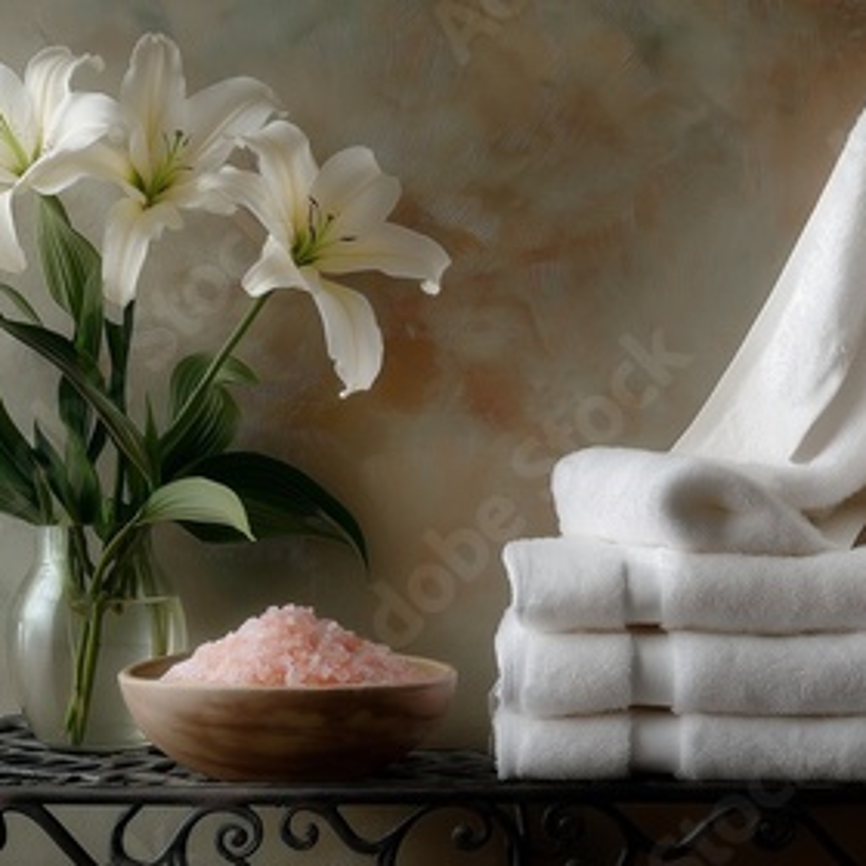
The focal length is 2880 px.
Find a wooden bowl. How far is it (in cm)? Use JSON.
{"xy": [286, 722], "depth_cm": 196.8}
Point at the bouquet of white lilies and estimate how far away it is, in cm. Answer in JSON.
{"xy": [100, 295], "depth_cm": 214.8}
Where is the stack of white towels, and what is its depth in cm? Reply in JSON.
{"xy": [709, 635], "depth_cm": 199.4}
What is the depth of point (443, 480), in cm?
222.7
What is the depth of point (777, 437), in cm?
212.2
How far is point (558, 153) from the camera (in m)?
2.225
